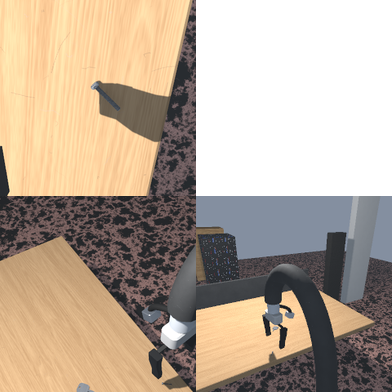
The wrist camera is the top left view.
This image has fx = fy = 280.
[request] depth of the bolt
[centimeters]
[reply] The depth is 18.0 centimetres.
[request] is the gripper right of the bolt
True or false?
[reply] true
